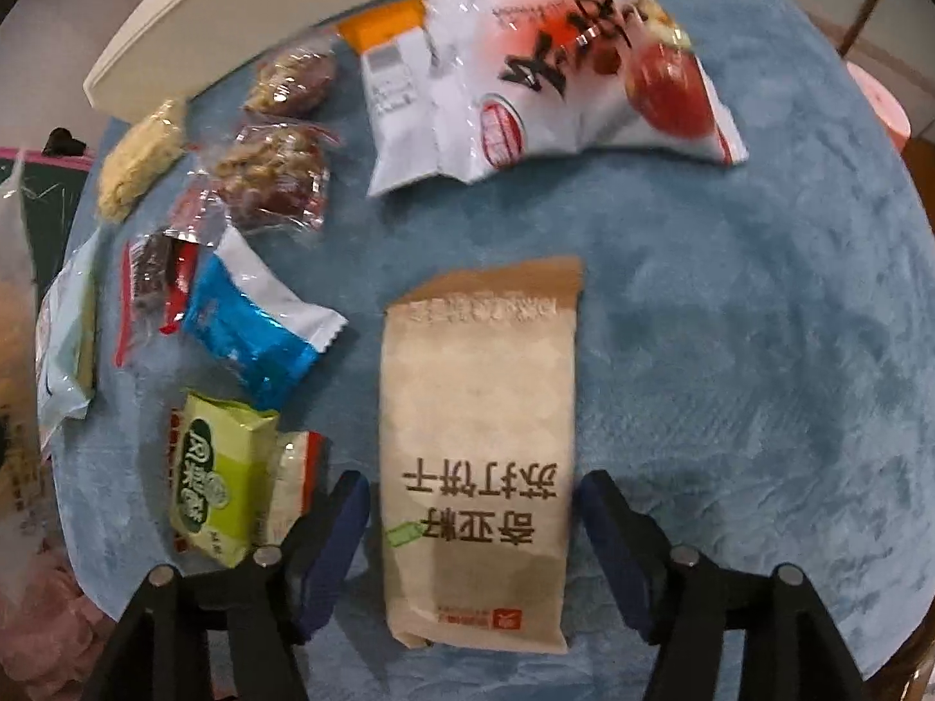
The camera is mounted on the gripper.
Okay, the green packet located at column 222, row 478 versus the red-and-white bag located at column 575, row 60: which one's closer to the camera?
red-and-white bag

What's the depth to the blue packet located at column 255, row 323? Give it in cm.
12.4

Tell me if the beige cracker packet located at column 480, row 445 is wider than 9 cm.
No.

